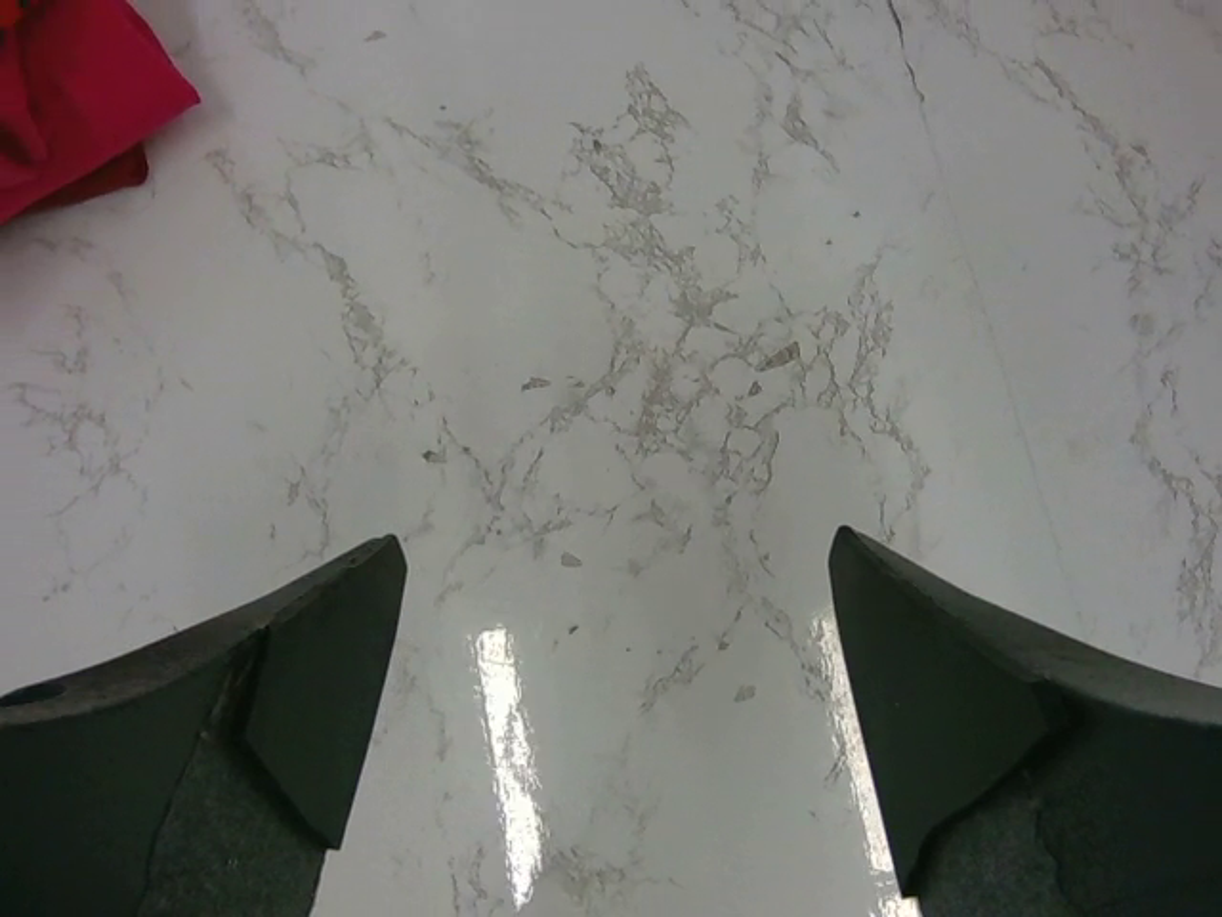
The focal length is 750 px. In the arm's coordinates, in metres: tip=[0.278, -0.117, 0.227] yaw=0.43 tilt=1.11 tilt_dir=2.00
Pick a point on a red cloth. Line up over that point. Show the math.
Red cloth: at (90, 85)
Spot straight below the gripper: (619, 606)
Offset right in the image ≈ -0.251 m
Offset up in the image ≈ 0.243 m
Image right, in the arm's axes = (cos(yaw), sin(yaw)) = (cos(0.43), sin(0.43)) = (0.909, 0.417)
Image up, in the arm's axes = (-sin(yaw), cos(yaw)) = (-0.417, 0.909)
Move = offset right × image right + offset up × image up = -0.251 × (0.909, 0.417) + 0.243 × (-0.417, 0.909) = (-0.329, 0.116) m
New position = tip + move = (0.278, -0.117) + (-0.329, 0.116) = (-0.051, -0.001) m
Distance to move = √((-0.329)² + 0.116²) = 0.349 m
Lined up before the move (within 0.02 m)? 0.349 ≥ 0.02, so no
